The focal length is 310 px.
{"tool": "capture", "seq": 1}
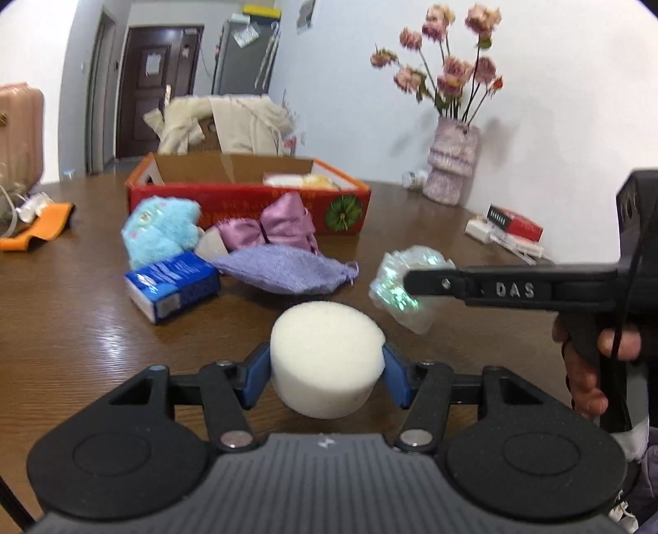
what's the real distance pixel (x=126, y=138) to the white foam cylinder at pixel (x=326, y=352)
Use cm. 496.9 cm.
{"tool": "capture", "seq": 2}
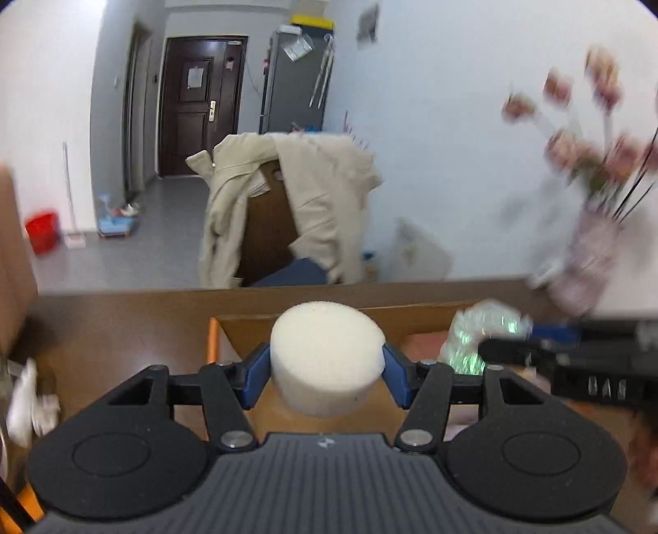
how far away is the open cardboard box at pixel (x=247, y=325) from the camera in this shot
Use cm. 29.5 cm.
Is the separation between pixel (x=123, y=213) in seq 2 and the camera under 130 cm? No.
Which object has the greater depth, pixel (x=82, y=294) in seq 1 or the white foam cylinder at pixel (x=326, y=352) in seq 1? Pixel (x=82, y=294) in seq 1.
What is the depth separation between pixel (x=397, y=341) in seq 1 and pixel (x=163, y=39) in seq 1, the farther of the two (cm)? 269.3 cm.
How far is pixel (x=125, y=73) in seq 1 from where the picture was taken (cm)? 299.3 cm.
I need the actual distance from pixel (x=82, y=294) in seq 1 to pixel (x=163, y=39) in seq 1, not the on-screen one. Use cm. 485.1 cm.
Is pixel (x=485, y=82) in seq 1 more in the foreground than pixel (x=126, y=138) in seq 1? Yes.
